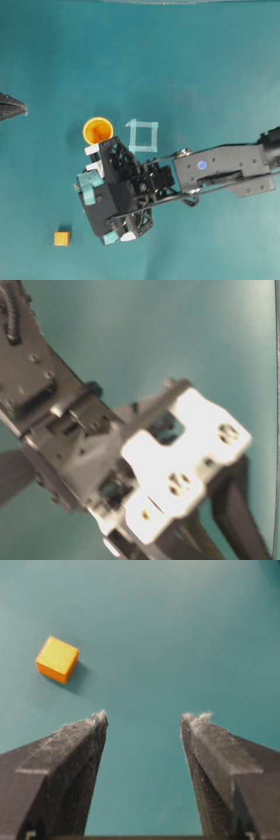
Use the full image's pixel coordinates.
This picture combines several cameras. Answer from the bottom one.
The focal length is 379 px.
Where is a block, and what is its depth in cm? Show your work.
Location: (57, 659)
Endpoints: (39, 651), (74, 669)
Span in pixels = sqrt((74 - 39)^2 + (669 - 651)^2) = 39 px
Real span ≈ 3.1 cm
Depth = focal length * real span / span in pixels = 379 * 3.1 / 39 = 30.1 cm
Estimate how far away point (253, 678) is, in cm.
36.9
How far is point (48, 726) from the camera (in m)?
0.31
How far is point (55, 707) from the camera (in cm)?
31.4
